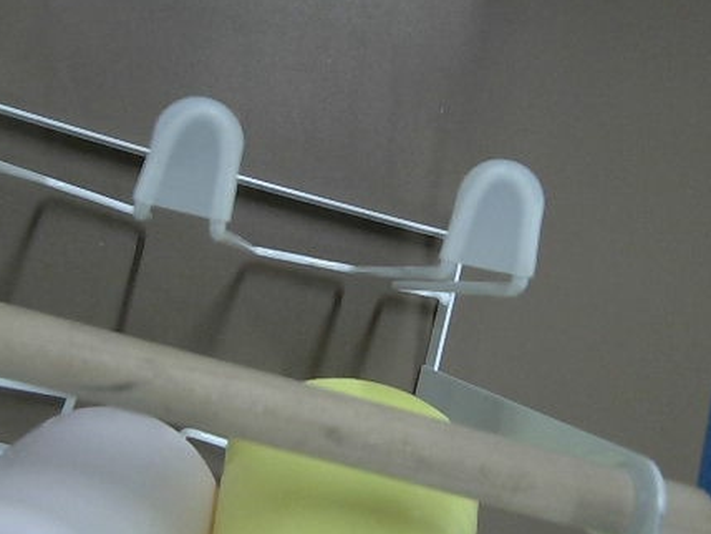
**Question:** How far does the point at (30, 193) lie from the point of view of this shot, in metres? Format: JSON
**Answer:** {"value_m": 0.299}

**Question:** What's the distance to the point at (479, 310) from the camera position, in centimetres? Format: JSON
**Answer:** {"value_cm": 33.5}

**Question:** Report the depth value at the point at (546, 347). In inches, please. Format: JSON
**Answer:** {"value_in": 13.4}

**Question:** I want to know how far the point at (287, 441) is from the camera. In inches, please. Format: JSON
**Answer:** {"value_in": 5.8}

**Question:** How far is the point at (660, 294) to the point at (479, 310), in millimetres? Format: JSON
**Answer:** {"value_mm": 83}

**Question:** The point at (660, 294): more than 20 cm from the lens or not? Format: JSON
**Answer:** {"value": true}

